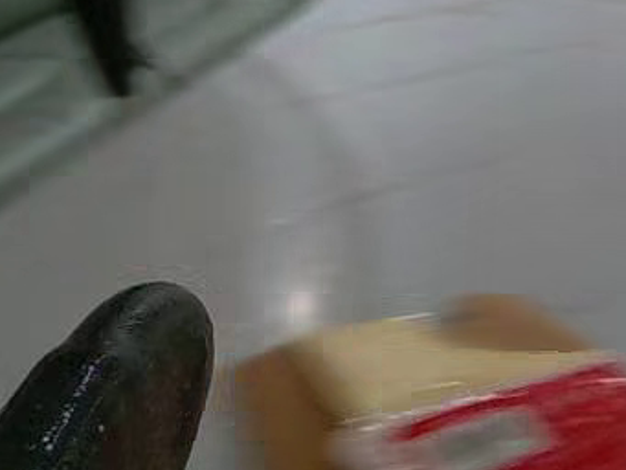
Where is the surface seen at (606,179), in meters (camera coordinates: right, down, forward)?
(0.136, -0.026, 0.337)

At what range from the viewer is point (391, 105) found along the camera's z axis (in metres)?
0.41

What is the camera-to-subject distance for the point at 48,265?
11.65 inches

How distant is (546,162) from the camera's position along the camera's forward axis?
353mm

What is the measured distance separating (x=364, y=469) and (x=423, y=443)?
17 mm

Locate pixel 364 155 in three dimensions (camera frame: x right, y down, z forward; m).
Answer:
(0.026, -0.039, 0.366)

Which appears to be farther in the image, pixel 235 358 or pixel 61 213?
pixel 61 213

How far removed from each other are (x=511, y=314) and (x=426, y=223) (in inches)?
2.72

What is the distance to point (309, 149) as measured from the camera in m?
0.37

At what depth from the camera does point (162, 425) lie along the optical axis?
0.277 ft

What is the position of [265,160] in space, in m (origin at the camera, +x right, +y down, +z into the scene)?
(-0.022, -0.035, 0.364)

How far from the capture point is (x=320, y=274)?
0.28m

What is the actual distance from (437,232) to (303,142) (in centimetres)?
10.4

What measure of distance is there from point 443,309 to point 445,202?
76 mm

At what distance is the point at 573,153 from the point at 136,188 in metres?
0.21

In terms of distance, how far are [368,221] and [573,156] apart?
0.382ft

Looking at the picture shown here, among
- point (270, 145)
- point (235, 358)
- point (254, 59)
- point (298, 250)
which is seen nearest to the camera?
point (235, 358)

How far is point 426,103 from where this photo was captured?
416 millimetres

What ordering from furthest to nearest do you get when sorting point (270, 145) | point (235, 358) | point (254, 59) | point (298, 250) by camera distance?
point (254, 59), point (270, 145), point (298, 250), point (235, 358)

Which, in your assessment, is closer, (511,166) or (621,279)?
(621,279)

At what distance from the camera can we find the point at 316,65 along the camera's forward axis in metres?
0.47

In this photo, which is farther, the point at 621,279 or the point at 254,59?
the point at 254,59

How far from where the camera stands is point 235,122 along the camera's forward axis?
0.40 metres
